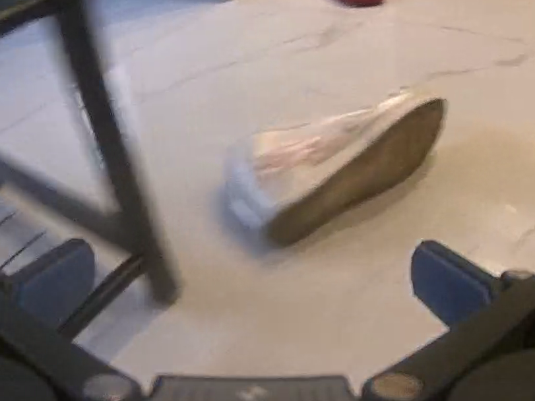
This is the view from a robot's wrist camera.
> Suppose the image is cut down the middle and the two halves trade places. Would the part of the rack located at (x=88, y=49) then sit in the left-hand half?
no
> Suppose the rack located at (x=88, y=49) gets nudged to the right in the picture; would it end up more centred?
yes
